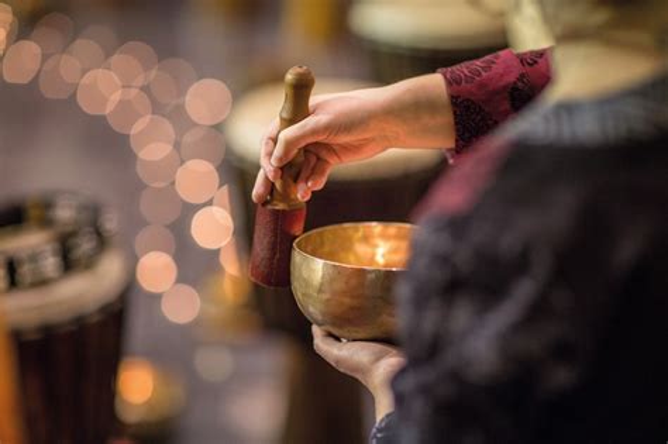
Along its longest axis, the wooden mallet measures 0.21 m.
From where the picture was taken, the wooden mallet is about 1.62 m away.
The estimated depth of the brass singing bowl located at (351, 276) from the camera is 1.53 m.
